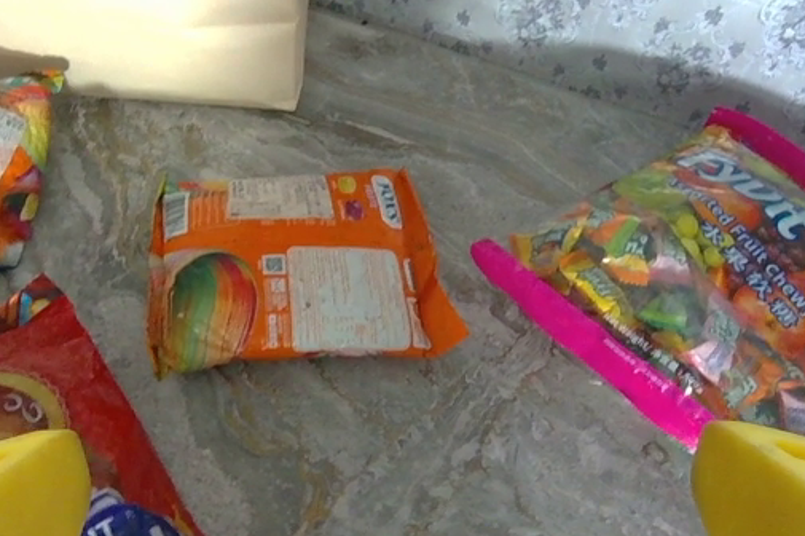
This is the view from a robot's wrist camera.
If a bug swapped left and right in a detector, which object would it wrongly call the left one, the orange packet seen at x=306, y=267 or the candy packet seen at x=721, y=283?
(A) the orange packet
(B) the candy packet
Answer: B
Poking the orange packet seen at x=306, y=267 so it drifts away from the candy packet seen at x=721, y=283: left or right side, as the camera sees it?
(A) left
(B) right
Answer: B
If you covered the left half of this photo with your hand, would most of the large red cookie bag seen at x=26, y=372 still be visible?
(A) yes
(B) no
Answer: B
